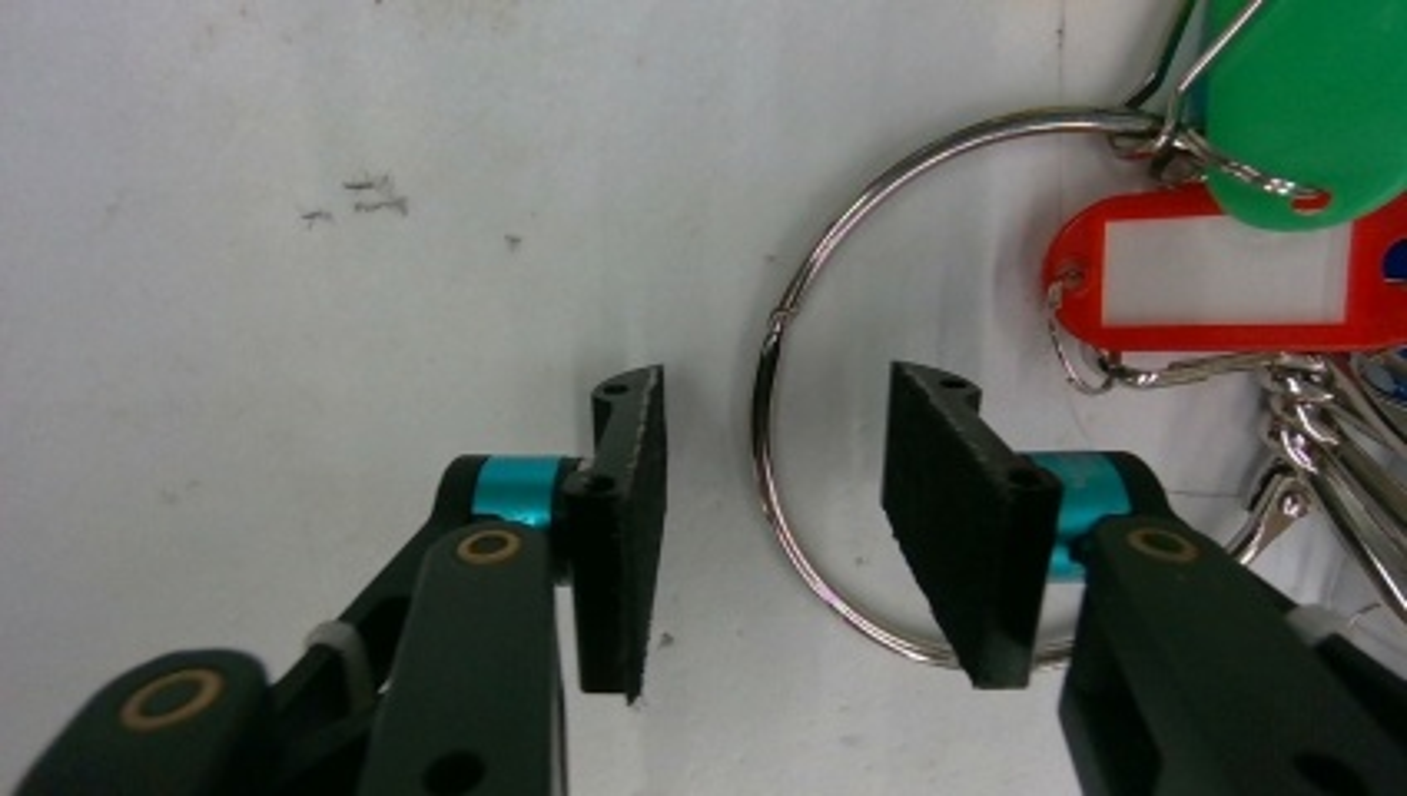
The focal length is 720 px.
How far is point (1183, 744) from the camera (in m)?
0.049
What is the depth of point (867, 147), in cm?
10.4
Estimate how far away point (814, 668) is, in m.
0.124
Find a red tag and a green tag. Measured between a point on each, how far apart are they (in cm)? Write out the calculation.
Red tag: at (1179, 280), depth ≈ 9.8 cm
Green tag: at (1305, 81), depth ≈ 8.8 cm
Gap across the image ≈ 2.4 cm
Depth gap = 9.8 − 8.8 = 1.0 cm
Total distance = √(gap across the image² + depth gap²) = √(2.4² + 1.0²) = 2.6 cm
